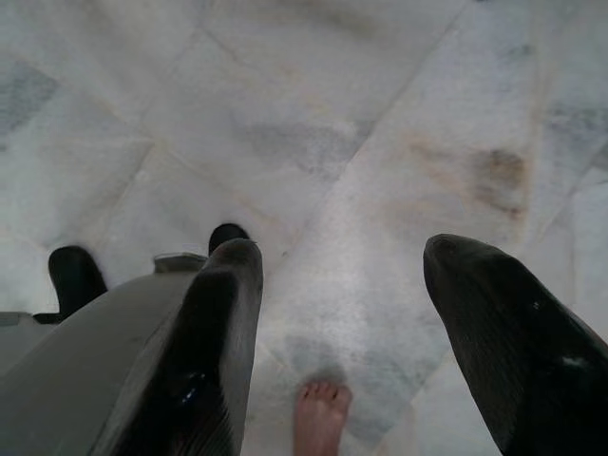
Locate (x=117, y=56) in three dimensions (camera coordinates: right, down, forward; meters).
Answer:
(-0.305, -0.272, 0.621)

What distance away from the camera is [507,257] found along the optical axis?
2.99 inches

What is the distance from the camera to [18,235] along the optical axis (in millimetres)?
633

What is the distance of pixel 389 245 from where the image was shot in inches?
25.51

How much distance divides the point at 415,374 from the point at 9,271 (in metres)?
0.705

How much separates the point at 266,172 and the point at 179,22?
28.0 cm

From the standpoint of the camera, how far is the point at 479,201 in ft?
2.134

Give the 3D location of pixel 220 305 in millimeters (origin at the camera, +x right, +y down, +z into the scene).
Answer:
(-14, 14, 65)

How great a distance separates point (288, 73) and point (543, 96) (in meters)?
0.431

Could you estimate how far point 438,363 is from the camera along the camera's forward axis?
2.165ft

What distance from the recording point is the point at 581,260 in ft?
2.171

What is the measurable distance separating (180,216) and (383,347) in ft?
1.335

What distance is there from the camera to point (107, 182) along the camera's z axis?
2.063 feet

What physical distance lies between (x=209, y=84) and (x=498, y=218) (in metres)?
0.531

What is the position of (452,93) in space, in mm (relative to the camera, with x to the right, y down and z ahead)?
(246, -218, 640)

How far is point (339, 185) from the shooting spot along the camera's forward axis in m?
0.640

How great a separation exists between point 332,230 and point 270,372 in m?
0.265

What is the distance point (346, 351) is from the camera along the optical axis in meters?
0.655
